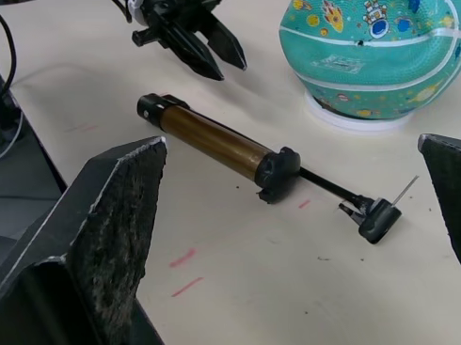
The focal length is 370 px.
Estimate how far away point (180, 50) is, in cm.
34.4
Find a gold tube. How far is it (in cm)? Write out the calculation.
Location: (237, 152)
Edges: (205, 153), (220, 126)
Size in the image = sqrt((220 - 205)^2 + (153 - 126)^2) = 31 px
Actual size ≈ 2.7 cm
Depth = focal length * actual size / size in the image = 370 * 2.7 / 31 = 32.2 cm
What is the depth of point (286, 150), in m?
0.287
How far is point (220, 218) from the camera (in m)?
0.280
